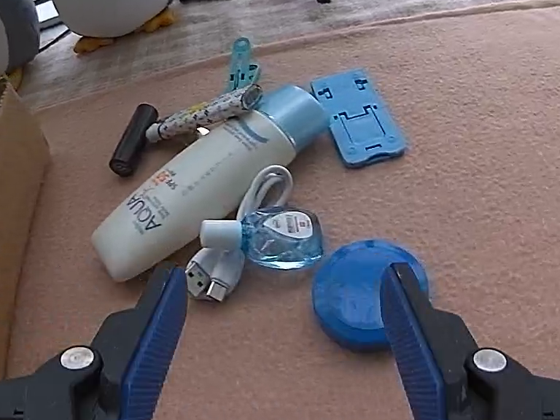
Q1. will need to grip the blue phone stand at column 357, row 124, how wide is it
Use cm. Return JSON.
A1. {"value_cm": 3.8}

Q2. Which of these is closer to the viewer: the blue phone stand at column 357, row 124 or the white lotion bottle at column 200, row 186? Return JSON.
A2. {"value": "white lotion bottle"}

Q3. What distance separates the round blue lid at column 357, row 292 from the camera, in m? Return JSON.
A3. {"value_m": 0.181}

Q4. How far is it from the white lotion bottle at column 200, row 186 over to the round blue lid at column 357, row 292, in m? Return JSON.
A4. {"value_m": 0.093}

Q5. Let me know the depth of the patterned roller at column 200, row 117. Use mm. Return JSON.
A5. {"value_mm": 254}

